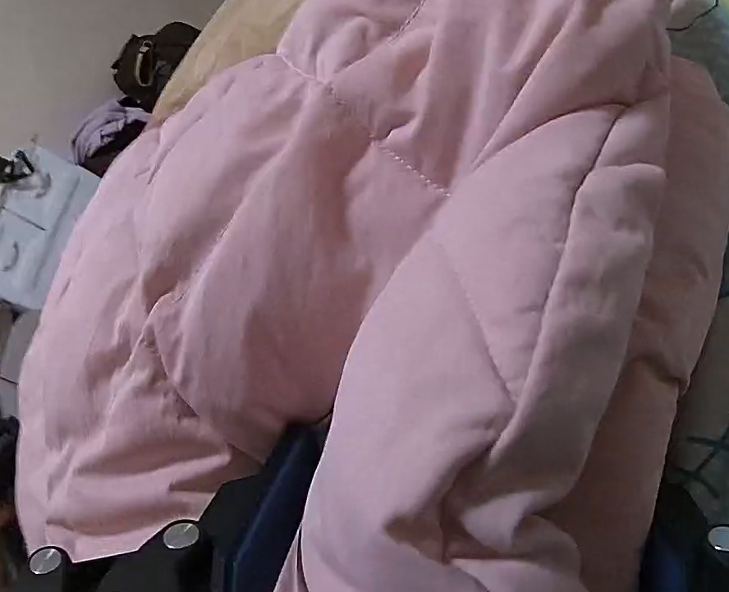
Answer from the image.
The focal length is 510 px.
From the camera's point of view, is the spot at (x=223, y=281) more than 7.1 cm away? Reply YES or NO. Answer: YES.
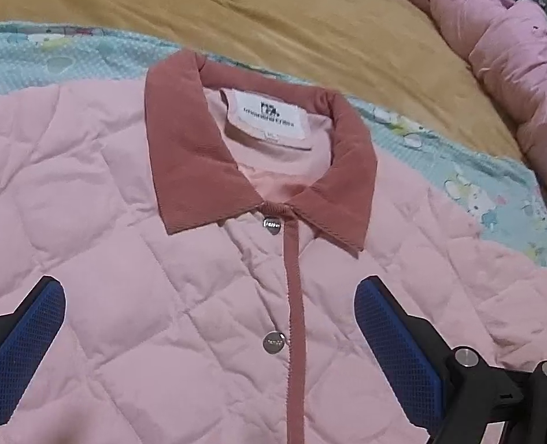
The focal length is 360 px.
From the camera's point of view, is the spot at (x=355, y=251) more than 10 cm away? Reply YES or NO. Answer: YES.
